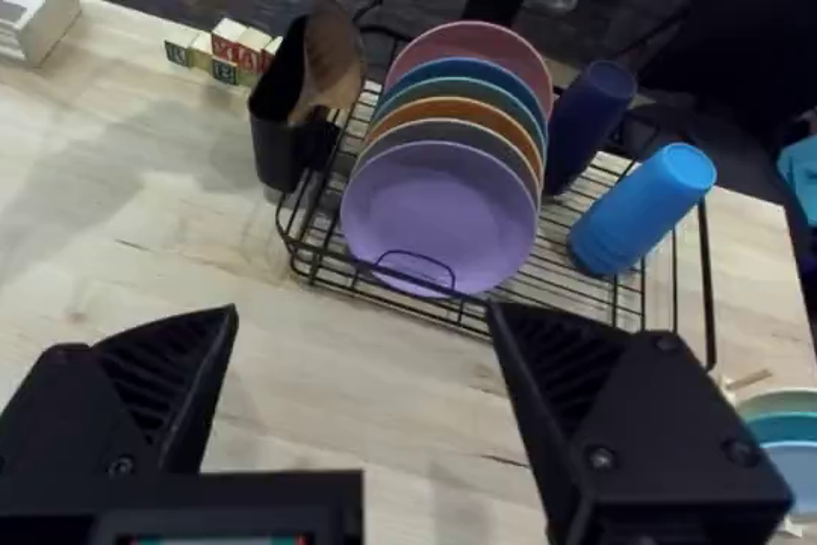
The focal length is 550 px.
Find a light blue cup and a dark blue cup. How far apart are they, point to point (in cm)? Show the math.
Light blue cup: at (637, 205), depth ≈ 51.5 cm
Dark blue cup: at (599, 105), depth ≈ 52.5 cm
Difference across the image ≈ 10.1 cm
Depth difference = 52.5 - 51.5 = 1.0 cm
Distance = √(difference across the image² + depth difference²) = √(10.1² + 1.0²) = 10.1 cm
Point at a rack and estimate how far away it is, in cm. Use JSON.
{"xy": [316, 261], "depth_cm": 54.2}
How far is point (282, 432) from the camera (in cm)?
47.5
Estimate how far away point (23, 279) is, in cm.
50.3
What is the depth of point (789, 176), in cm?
162.2
